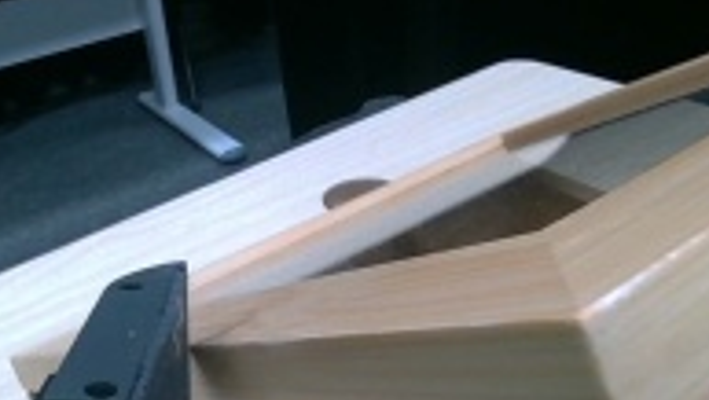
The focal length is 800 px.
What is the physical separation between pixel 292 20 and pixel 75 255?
4.068 ft

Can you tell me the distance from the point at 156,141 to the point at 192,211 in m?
1.679

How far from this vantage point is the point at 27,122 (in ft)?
7.408

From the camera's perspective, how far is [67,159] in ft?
6.632

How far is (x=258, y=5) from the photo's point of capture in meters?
2.831

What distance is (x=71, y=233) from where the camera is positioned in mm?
1701

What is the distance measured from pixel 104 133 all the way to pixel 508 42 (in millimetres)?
1158

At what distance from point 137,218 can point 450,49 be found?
1.225 m

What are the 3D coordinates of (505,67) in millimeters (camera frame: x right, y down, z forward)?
(118, -103, 665)

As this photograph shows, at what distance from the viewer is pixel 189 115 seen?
2111 millimetres

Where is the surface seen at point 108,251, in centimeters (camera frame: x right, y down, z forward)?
(-14.3, 3.0, 45.2)

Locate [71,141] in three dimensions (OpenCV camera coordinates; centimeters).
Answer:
(-76.8, -15.9, 212.6)

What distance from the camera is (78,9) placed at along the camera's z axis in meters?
2.005

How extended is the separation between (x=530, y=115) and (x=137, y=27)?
5.683ft

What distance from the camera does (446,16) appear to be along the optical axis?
1.589m

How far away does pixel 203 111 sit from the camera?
224.9cm

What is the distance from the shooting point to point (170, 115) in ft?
6.964
